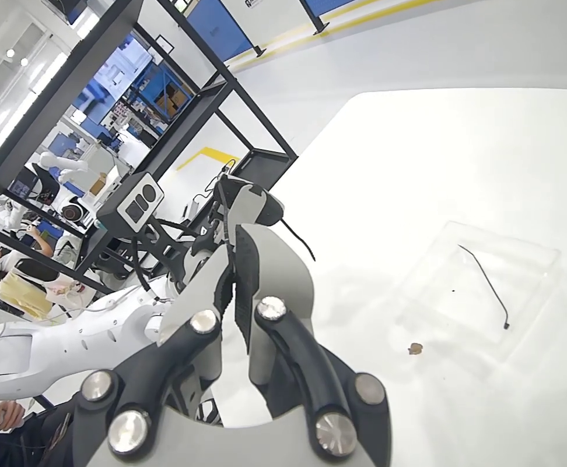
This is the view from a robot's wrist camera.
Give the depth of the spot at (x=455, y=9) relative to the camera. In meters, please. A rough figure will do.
1.82 m.
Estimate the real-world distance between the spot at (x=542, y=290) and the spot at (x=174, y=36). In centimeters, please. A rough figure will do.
493 cm.
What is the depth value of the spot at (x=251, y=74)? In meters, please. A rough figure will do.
3.96 m.
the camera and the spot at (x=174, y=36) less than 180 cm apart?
No.
